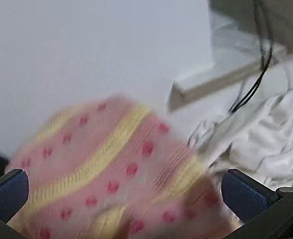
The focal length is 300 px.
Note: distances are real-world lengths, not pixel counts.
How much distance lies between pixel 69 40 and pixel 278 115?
29.6cm

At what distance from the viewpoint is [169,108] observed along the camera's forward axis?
44.1 cm

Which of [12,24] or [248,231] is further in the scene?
[12,24]

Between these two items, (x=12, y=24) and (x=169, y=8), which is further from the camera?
(x=169, y=8)

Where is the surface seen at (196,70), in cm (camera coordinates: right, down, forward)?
(6.9, -6.8, 42.3)

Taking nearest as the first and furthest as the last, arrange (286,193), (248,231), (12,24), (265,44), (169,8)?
(248,231)
(286,193)
(12,24)
(169,8)
(265,44)

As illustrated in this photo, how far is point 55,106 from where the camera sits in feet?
1.23

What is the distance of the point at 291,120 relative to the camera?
0.39 meters

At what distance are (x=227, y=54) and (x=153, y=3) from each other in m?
0.15

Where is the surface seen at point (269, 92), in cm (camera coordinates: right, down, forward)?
(19.6, -4.0, 46.3)

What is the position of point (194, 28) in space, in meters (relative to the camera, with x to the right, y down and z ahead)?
(0.064, -0.117, 0.387)

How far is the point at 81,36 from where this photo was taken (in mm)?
339

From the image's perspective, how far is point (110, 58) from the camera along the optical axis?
0.37 m

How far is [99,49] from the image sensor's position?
35.6 cm

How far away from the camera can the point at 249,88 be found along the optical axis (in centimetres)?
44.3

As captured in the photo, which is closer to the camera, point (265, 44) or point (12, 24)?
point (12, 24)

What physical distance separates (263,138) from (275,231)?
1.065 ft

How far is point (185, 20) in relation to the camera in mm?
375

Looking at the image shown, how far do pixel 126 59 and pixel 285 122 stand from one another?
23.2 centimetres

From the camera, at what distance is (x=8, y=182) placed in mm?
117

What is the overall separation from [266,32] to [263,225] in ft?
1.43

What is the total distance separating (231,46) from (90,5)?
9.07 inches

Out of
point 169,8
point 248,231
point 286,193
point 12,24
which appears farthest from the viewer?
point 169,8
